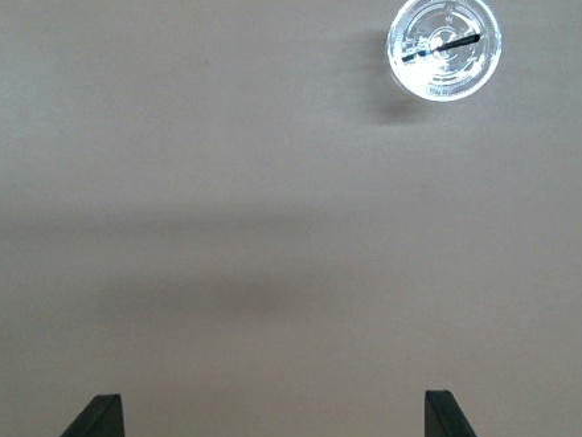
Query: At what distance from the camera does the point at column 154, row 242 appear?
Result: 24.6 inches
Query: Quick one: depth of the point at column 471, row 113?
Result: 22.6 inches
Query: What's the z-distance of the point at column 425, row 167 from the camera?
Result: 23.1 inches
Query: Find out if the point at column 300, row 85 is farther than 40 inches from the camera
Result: No
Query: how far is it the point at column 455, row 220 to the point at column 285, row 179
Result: 8.1 inches
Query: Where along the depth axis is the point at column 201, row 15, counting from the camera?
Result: 22.9 inches
